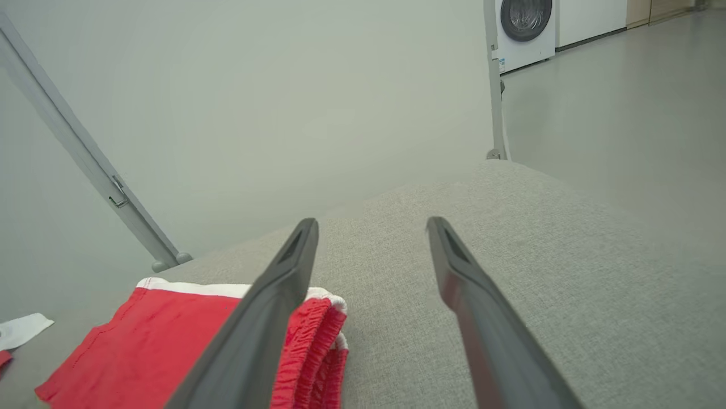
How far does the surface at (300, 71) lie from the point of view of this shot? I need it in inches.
Its depth is about 23.6 in.
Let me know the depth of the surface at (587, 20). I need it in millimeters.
Somewhere near 2672 mm.
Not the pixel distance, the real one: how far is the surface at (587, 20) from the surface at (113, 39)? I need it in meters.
About 3.778 m.
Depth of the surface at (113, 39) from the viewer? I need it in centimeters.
Around 52.0 cm.
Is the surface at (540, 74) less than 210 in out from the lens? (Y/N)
Y
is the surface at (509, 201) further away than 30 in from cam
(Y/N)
N
